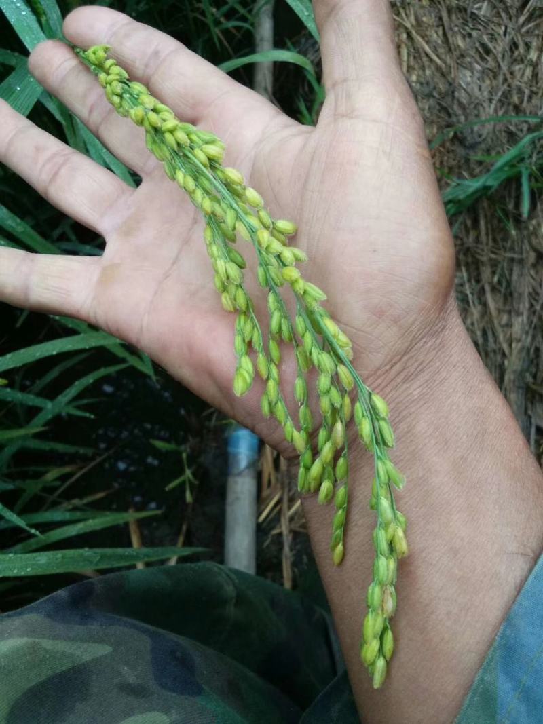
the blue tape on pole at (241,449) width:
25 millimeters
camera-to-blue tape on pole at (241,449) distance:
812 millimeters
